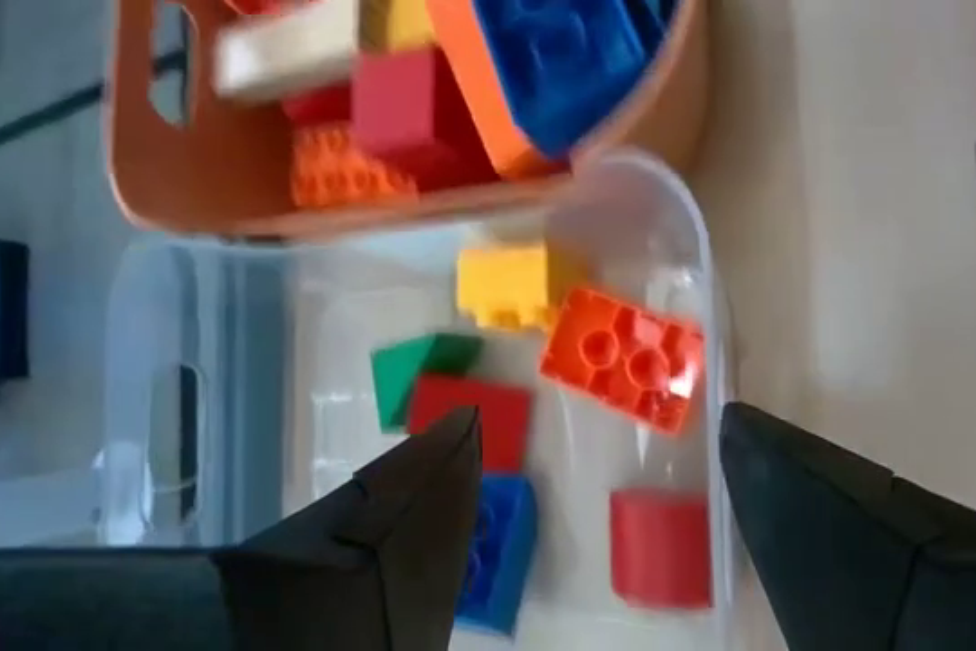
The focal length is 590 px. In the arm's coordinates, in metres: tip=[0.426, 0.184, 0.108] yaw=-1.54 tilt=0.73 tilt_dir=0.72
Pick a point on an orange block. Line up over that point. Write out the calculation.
Orange block: pixel (622, 358)
Going straight down, the gripper lands at: (691, 436)
Error right in the image ≈ -0.018 m
Error up in the image ≈ 0.023 m
Image right, in the arm's axes = (cos(yaw), sin(yaw)) = (cos(-1.54), sin(-1.54)) = (0.031, -1.000)
Image up, in the arm's axes = (-sin(yaw), cos(yaw)) = (1.000, 0.031)
Move = error right · image right + error up · image up = -0.018 · (0.031, -1.000) + 0.023 · (1.000, 0.031) = (0.022, 0.019) m
Goal = tip + move = (0.426, 0.184) + (0.022, 0.019) = (0.448, 0.203) m
Length of the move = √(0.022² + 0.019²) = 0.029 m
Lined up to begin with (within 0.02 m)? 0.029 ≥ 0.02, so no
